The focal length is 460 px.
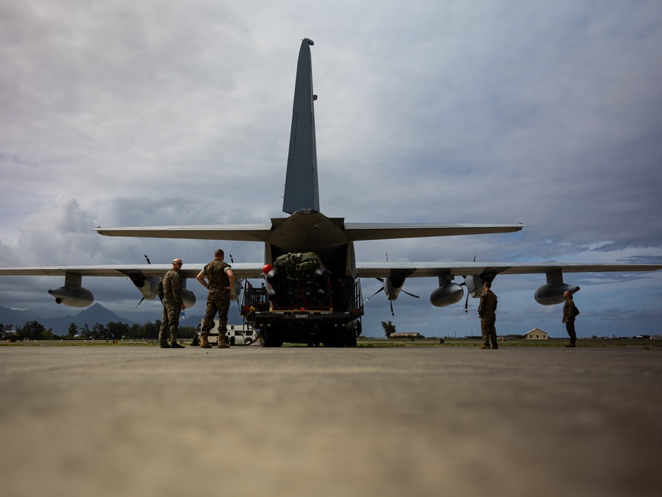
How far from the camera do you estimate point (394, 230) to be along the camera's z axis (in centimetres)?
1399

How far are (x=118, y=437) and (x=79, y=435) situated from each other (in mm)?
125

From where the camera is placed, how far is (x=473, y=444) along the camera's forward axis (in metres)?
1.15

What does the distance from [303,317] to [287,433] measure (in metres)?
10.9

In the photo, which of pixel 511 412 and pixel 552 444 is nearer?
pixel 552 444

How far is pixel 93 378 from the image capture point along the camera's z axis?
2.58 metres

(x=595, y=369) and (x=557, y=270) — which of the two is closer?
(x=595, y=369)

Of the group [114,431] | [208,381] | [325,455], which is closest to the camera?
[325,455]

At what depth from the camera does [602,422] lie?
4.63ft

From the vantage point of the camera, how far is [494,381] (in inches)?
95.8

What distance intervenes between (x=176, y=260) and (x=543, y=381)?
8.04 m

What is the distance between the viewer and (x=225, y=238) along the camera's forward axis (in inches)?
566

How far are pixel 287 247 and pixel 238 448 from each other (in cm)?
1280

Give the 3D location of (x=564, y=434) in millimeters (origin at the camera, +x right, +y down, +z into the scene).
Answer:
(636, 509, 1262)

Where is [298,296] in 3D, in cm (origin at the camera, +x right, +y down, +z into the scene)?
(-90, 135, 1265)

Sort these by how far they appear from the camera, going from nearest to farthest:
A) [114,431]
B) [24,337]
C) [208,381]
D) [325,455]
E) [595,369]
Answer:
[325,455] → [114,431] → [208,381] → [595,369] → [24,337]

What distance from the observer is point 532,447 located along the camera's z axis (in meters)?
1.15

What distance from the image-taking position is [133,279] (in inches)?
918

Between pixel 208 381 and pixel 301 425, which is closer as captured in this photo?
pixel 301 425

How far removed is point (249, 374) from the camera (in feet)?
9.48

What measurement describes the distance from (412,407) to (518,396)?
0.57 meters

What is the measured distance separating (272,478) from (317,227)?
39.7ft

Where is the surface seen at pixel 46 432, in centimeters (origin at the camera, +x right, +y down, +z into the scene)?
(-80, 52, 126)
